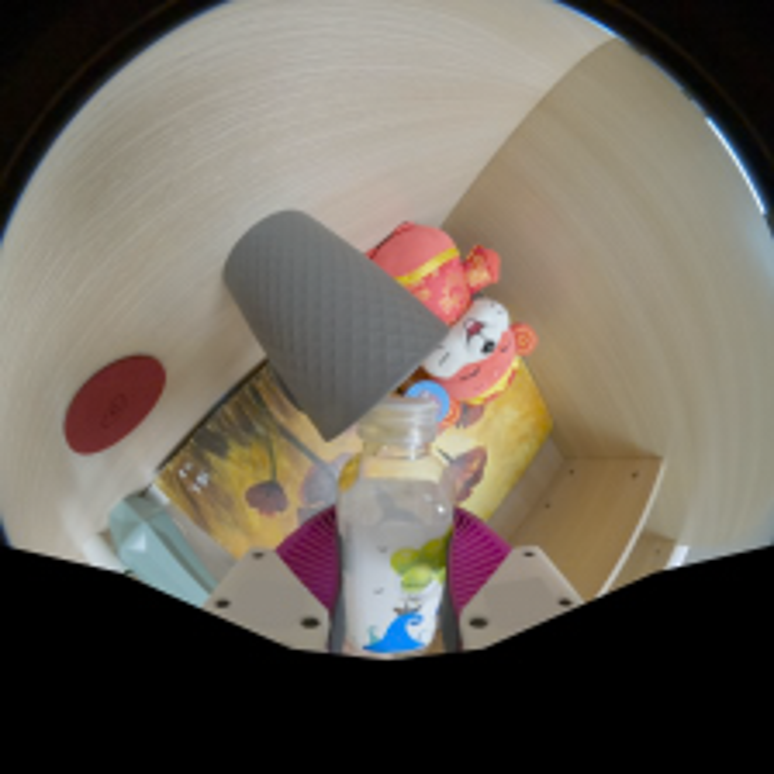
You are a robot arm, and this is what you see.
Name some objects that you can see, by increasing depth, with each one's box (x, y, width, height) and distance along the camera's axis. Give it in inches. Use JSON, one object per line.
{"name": "gray textured cup", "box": [225, 211, 224, 231], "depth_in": 4.6}
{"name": "red plush toy", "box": [366, 221, 170, 183], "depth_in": 11.4}
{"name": "yellow floral box", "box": [155, 363, 398, 193], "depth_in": 12.0}
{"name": "wooden shelf", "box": [504, 460, 159, 141], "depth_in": 14.7}

